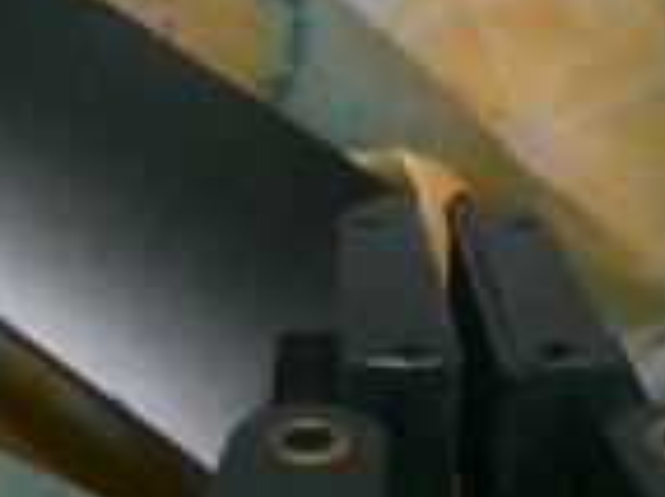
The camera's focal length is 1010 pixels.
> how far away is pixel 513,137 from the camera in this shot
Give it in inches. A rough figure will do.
5 in
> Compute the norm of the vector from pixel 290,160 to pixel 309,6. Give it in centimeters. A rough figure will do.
3 cm
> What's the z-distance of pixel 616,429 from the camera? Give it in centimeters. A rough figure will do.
7 cm
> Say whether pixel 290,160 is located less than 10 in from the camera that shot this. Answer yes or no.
Yes
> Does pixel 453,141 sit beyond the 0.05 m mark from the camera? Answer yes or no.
Yes
